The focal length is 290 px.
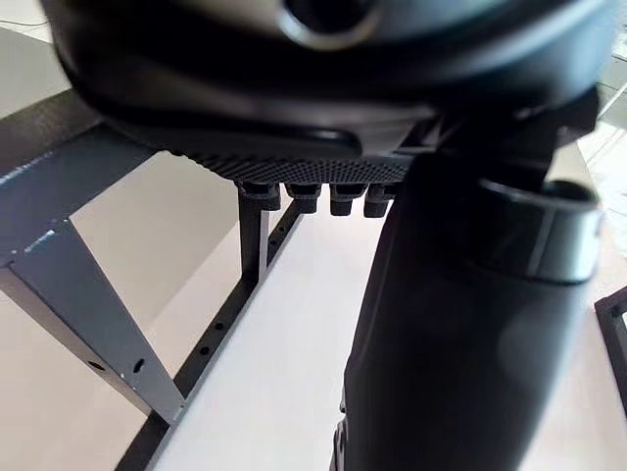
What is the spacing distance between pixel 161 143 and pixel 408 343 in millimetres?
60

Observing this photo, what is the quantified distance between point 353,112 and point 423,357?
0.147 feet

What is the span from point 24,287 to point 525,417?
119 millimetres

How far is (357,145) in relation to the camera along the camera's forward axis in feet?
0.184

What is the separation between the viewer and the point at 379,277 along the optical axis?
0.205 ft

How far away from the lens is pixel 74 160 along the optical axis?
0.242 ft

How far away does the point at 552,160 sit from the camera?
48 mm

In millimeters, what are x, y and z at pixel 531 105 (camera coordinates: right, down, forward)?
(33, -24, 47)

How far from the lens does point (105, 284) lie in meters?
0.107

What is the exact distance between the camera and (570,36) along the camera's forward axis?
0.040 metres

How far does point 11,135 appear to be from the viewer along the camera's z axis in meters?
0.066

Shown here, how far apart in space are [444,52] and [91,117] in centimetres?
8.5

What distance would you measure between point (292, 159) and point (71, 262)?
7.5 cm

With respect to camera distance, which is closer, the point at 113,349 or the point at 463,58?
the point at 463,58

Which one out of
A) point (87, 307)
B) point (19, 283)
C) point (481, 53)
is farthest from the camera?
point (87, 307)

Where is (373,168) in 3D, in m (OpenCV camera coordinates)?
(0.012, -0.020, 0.072)

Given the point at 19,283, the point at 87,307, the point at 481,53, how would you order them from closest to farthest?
the point at 481,53
the point at 19,283
the point at 87,307

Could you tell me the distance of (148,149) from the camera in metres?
0.090

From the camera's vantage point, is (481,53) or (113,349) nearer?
(481,53)

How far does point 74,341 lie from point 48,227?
56 millimetres

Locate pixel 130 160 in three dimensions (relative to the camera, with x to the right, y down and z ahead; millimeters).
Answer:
(-58, -27, 87)

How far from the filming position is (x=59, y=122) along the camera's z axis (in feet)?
0.241

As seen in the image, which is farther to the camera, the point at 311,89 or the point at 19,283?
the point at 19,283
